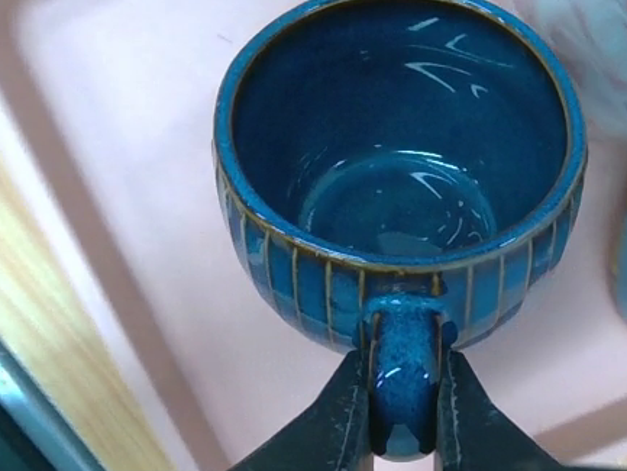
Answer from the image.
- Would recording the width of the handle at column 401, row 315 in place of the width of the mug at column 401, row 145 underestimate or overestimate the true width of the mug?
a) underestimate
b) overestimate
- a)
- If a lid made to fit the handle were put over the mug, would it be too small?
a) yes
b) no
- a)
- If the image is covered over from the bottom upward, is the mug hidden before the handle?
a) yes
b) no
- b)
